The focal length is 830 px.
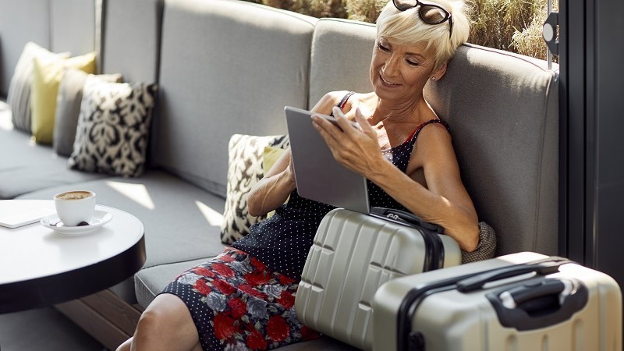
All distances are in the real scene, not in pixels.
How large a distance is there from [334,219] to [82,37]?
9.24ft

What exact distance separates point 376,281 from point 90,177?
2079 millimetres

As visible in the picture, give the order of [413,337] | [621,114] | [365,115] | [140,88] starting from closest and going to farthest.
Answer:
[413,337]
[621,114]
[365,115]
[140,88]

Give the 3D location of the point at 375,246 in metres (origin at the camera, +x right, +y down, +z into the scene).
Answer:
(0.14, 0.16, 1.84)

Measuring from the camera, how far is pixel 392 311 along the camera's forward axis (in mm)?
1562

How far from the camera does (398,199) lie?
6.42 feet

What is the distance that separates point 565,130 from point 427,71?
409 mm

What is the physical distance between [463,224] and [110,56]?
2.57 meters

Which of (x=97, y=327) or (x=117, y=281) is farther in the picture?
(x=97, y=327)

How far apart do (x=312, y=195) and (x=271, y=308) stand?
32 centimetres

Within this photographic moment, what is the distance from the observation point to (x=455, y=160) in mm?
2125

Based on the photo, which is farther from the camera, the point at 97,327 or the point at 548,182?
the point at 97,327

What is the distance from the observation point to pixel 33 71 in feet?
13.8

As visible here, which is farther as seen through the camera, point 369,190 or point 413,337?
point 369,190

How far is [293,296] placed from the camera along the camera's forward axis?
2.19 metres

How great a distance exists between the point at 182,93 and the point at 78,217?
136 cm

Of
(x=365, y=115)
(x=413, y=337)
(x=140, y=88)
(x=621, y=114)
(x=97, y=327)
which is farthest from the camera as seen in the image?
(x=140, y=88)

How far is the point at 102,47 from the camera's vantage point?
4.09 meters

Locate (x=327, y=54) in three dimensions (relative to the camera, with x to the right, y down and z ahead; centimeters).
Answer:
(5, -40, 276)

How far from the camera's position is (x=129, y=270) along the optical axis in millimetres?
2133

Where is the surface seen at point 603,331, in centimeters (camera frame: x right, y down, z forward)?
(58, 31, 165)

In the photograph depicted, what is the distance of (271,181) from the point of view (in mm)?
2320

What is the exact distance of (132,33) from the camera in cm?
385
